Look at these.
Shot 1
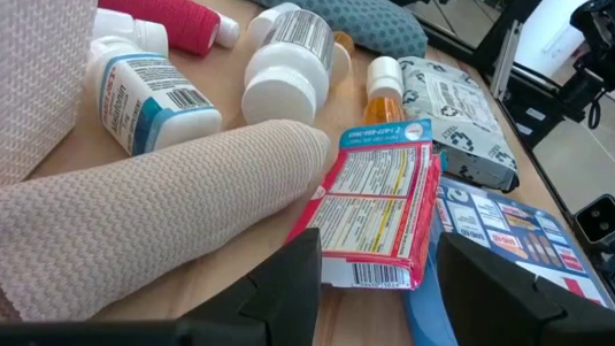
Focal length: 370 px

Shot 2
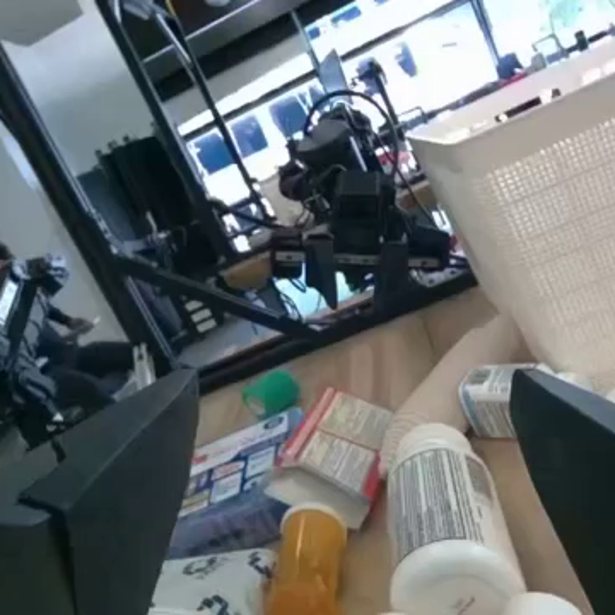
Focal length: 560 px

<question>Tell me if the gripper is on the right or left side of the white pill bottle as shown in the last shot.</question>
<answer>Left</answer>
